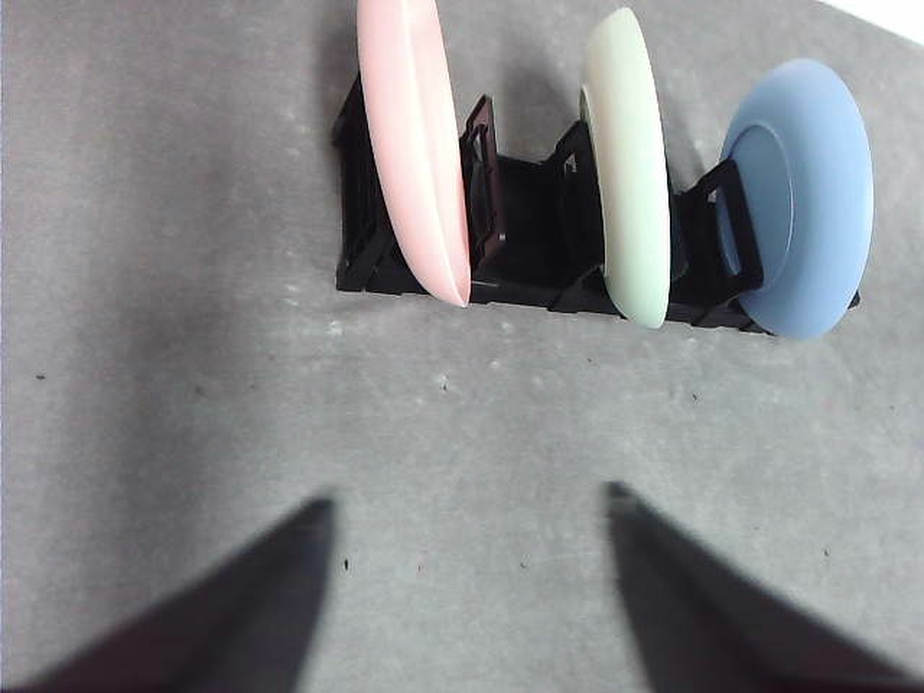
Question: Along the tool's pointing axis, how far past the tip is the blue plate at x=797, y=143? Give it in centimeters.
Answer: 32.1

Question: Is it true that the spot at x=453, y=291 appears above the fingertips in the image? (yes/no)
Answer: yes

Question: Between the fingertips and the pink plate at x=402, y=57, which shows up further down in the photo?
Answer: the fingertips

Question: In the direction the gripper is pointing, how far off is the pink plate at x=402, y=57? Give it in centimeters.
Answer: 19.3

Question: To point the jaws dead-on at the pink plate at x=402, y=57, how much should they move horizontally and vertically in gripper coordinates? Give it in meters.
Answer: 0.030 left / 0.088 up

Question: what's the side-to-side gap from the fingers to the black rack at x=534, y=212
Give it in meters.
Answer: 0.045 right

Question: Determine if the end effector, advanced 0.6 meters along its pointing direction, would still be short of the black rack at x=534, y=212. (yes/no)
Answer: no

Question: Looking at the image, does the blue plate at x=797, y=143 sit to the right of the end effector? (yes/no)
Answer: yes

